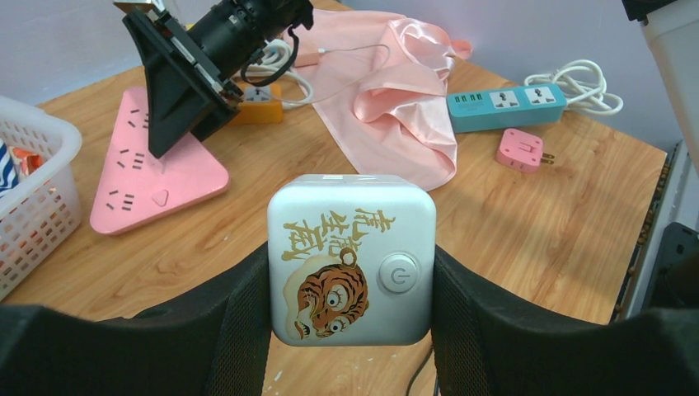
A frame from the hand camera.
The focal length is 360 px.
> Which object, the spot at pixel (415,41) or the spot at pixel (149,193), has more distance to the camera?
the spot at pixel (415,41)
> Let me know the depth of the spot at pixel (343,336). Roughly is fine.
12 centimeters
> Find the depth of the spot at pixel (370,134). Roughly is fine.
49 centimeters
> does the spot at pixel (374,231) sit closer to the lens than the spot at pixel (217,323) does
no
